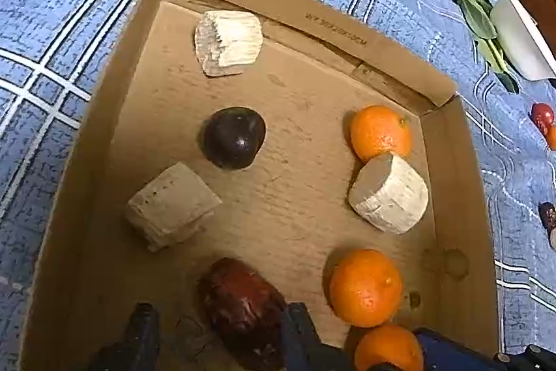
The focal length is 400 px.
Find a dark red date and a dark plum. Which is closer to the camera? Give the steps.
Dark red date: at (241, 321), depth ≈ 13.2 cm
Dark plum: at (233, 136), depth ≈ 15.8 cm
Depths: 13.2 < 15.8
Answer: dark red date
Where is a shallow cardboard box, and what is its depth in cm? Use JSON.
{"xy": [463, 188], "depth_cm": 21.3}
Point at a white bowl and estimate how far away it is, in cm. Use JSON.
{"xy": [525, 38], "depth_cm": 34.7}
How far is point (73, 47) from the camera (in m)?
0.164
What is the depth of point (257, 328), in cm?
13.2
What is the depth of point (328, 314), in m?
0.167
